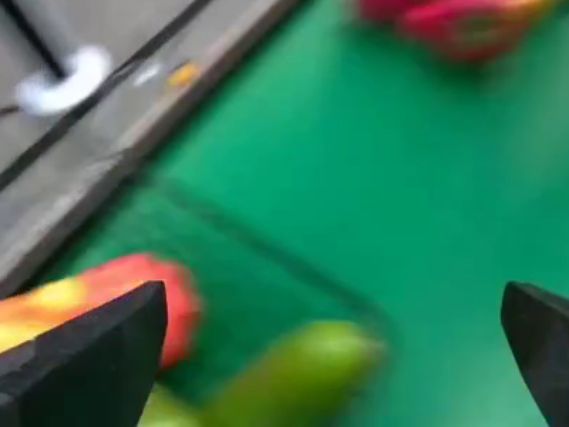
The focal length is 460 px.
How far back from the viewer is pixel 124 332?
0.279ft

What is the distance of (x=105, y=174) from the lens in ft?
1.311

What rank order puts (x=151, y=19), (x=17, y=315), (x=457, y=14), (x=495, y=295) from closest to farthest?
1. (x=17, y=315)
2. (x=495, y=295)
3. (x=457, y=14)
4. (x=151, y=19)

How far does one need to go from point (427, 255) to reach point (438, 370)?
0.273 ft

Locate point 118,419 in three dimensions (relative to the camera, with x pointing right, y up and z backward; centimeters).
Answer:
(-3.0, -3.8, -8.4)

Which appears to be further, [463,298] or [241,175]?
[241,175]

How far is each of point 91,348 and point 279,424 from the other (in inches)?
6.66

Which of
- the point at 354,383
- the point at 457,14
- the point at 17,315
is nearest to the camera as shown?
the point at 354,383

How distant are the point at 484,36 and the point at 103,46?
181.2 centimetres

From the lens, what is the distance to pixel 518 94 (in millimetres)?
398

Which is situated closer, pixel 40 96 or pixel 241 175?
pixel 241 175

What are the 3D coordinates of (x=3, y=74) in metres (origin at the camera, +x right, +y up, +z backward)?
(-1.108, 0.547, -1.840)

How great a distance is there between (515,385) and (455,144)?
0.193 metres

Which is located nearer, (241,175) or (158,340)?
(158,340)

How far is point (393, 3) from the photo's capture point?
0.428 meters

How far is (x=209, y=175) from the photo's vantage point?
40.4 centimetres

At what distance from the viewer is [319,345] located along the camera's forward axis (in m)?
0.202

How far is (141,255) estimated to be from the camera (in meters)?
0.375

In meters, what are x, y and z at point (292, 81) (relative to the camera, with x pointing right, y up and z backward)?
(0.008, 0.126, -0.444)

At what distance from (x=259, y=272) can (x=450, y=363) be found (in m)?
0.149

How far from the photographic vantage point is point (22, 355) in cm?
7.0

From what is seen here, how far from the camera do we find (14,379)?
62 mm

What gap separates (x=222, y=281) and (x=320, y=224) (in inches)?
3.48
